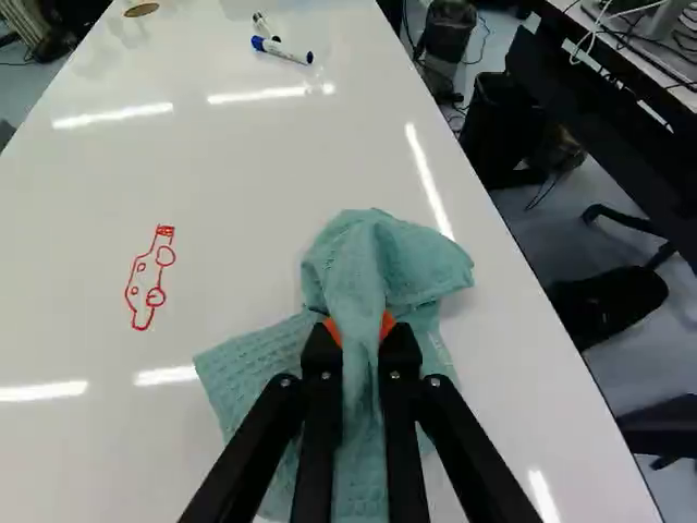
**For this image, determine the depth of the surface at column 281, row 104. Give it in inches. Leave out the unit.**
14.1

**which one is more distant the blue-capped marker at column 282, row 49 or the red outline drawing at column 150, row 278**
blue-capped marker

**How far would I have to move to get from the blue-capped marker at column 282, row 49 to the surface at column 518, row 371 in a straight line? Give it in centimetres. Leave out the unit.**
53.9

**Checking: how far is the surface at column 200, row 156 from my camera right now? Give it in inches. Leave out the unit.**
12.1

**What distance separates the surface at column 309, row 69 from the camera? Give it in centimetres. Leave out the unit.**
40.2

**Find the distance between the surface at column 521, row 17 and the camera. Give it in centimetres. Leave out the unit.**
239.4

